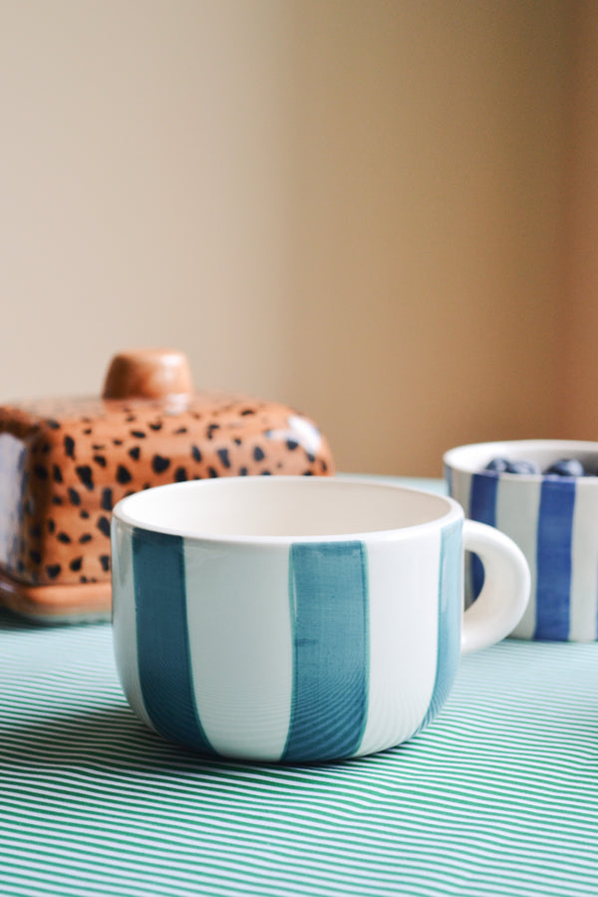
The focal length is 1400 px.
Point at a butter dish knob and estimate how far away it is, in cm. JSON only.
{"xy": [148, 375], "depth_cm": 61.2}
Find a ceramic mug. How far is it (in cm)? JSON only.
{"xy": [298, 611], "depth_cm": 39.1}
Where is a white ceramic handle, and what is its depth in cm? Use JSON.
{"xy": [495, 587], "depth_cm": 44.8}
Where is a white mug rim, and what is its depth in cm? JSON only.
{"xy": [279, 540], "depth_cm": 39.1}
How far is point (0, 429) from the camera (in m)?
0.58
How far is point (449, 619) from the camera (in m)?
0.42
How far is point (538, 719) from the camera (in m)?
0.45
